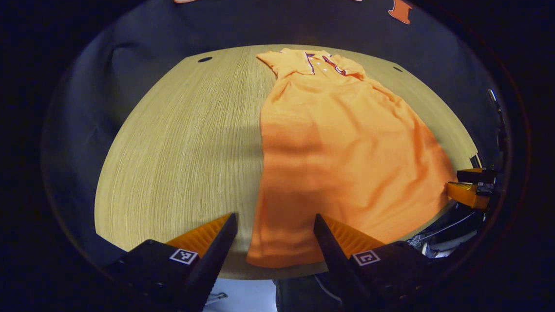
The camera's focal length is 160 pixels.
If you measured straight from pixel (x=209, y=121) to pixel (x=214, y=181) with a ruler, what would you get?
11.6 cm

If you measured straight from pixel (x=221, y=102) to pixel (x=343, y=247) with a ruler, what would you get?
29.2 cm

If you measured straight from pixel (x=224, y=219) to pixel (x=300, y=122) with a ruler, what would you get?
17.5 cm

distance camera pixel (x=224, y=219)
13.2 cm

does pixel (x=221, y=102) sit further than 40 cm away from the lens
no

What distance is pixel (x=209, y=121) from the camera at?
22.7 cm

